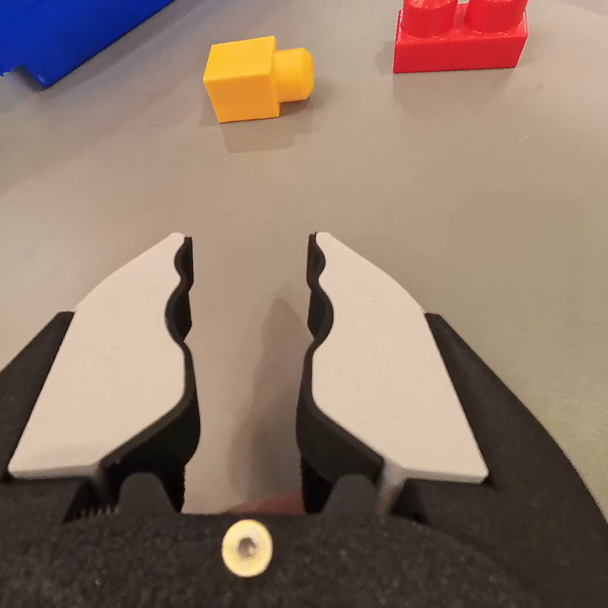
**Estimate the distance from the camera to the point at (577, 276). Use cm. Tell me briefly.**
17.8 cm or so.

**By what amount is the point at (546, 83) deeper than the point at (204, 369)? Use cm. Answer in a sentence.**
I'd say 4.0 cm.

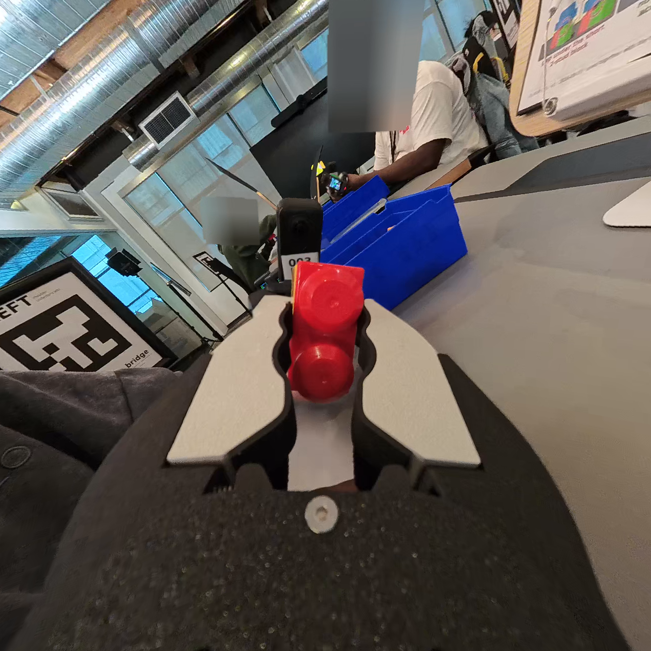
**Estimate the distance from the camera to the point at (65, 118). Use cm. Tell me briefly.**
245.7 cm or so.

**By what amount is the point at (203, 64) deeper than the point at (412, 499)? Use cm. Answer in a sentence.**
I'd say 363.5 cm.

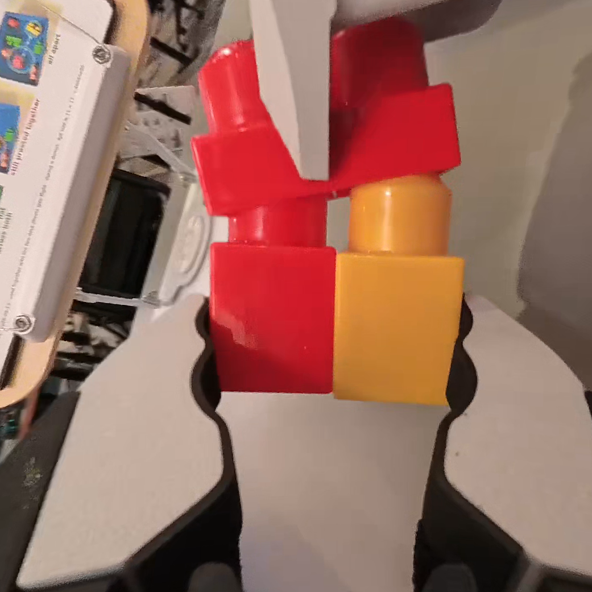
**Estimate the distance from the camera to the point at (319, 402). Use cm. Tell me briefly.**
24.9 cm or so.

